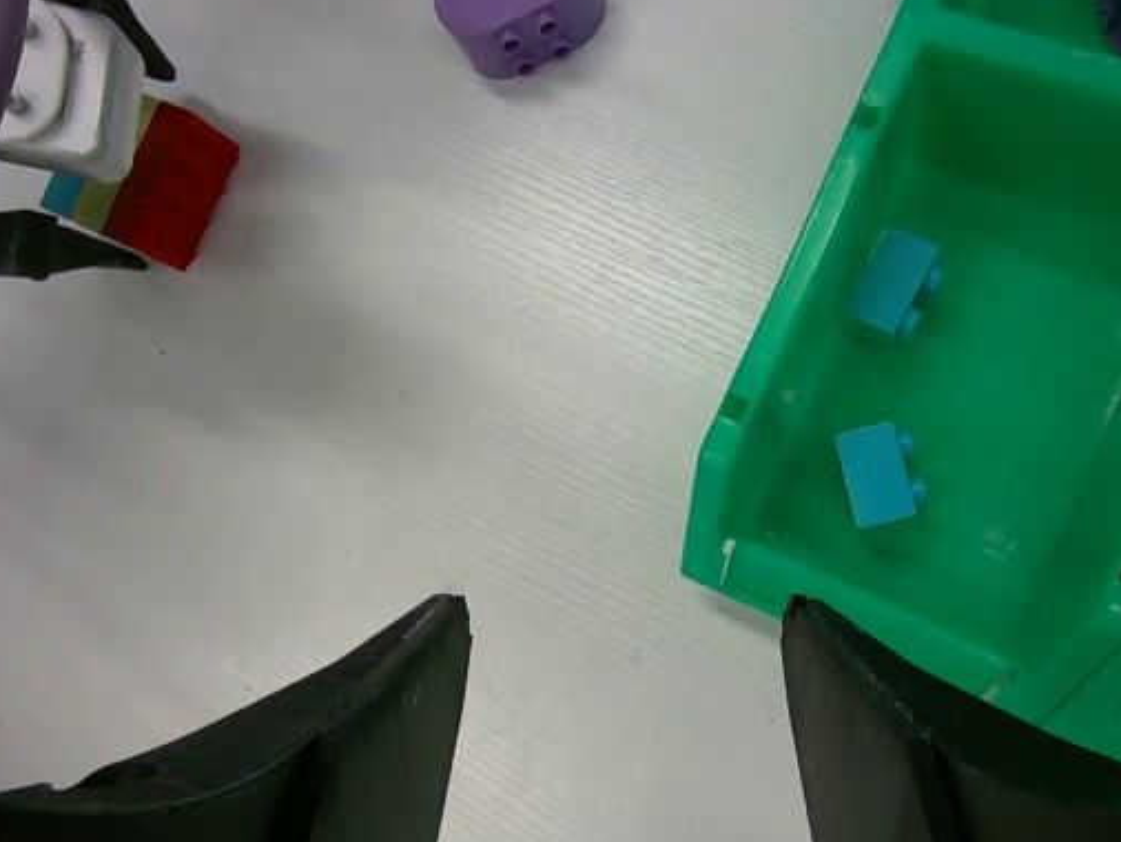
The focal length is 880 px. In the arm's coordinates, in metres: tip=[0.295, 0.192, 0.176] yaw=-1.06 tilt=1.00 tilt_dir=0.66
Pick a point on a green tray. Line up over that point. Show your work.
Green tray: pixel (745, 546)
Where the gripper would land: (740, 607)
Gap right in the image ≈ 0.007 m
Gap up in the image ≈ 0.019 m
Image right, in the arm's axes = (cos(yaw), sin(yaw)) = (cos(-1.06), sin(-1.06)) = (0.489, -0.872)
Image up, in the arm's axes = (-sin(yaw), cos(yaw)) = (0.872, 0.489)
Move = gap right · image right + gap up · image up = 0.007 · (0.489, -0.872) + 0.019 · (0.872, 0.489) = (0.020, 0.003) m
Goal = tip + move = (0.295, 0.192) + (0.020, 0.003) = (0.315, 0.195) m
Distance to move = √(0.020² + 0.003²) = 0.02022 m
Lined up before moving (within 0.02 m)? 0.02022 ≥ 0.02, so no
